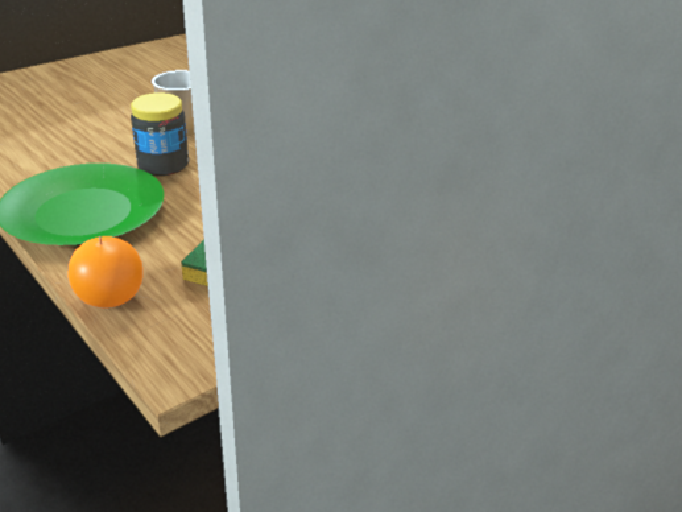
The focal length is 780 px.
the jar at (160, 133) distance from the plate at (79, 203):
152 mm
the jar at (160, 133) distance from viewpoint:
1120 mm
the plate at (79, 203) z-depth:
1083 mm
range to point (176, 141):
1140 mm
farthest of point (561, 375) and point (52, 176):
Point (52, 176)
